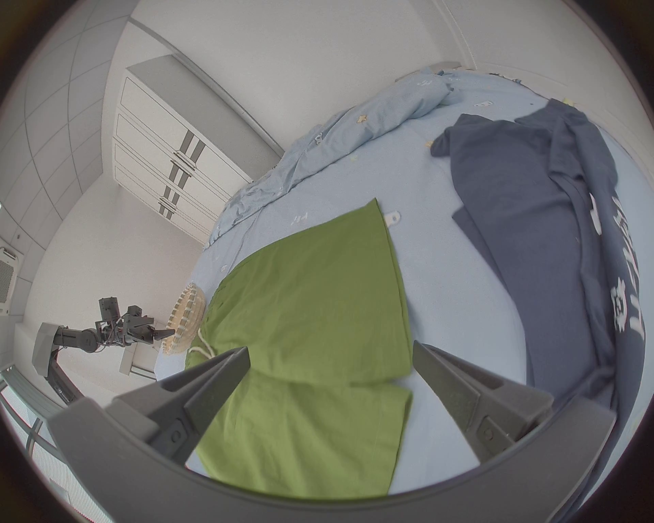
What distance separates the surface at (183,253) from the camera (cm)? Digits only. 211.9
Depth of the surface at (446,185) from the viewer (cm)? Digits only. 21.1
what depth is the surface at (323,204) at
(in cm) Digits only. 39.2
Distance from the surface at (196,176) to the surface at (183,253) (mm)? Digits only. 1423
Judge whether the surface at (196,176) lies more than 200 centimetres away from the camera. Nope
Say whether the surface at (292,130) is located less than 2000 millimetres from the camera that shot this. Yep
